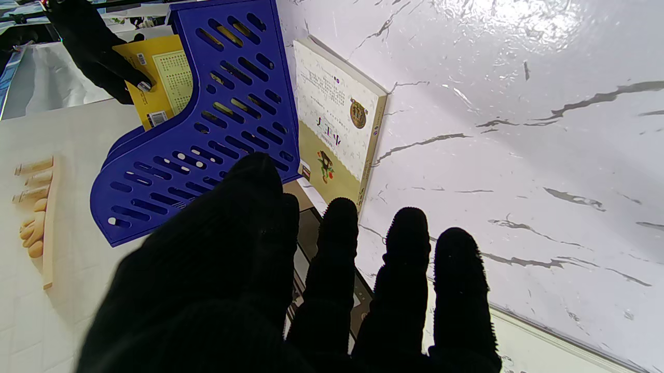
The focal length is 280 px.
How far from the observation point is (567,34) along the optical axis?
0.12 metres

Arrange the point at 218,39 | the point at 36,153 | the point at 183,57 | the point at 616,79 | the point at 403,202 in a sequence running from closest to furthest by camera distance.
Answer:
the point at 616,79
the point at 403,202
the point at 218,39
the point at 183,57
the point at 36,153

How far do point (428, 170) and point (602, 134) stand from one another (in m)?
0.11

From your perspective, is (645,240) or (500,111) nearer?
(645,240)

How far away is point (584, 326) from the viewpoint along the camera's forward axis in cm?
16.2

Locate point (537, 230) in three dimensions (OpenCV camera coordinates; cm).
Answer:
(13.0, 2.1, 16.8)

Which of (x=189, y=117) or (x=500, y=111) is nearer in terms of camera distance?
(x=500, y=111)

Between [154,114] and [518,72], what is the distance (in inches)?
19.51

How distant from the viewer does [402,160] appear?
254 mm

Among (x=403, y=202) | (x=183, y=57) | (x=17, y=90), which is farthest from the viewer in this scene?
(x=17, y=90)

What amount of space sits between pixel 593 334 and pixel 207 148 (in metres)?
0.42

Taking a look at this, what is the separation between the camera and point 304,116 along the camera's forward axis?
38.2 centimetres

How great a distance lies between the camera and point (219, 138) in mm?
396

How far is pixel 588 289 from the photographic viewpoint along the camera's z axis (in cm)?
15.4

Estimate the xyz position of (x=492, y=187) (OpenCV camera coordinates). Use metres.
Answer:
(0.113, -0.005, 0.185)

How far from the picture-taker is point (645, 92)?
109mm

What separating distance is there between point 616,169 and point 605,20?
63 millimetres

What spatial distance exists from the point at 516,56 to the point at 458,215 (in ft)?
0.38

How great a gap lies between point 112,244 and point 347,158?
34.1cm

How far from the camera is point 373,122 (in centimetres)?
25.7

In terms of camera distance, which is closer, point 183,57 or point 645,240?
point 645,240

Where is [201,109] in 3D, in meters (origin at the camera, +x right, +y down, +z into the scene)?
(-0.156, -0.114, 0.371)

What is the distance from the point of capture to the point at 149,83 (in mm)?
434
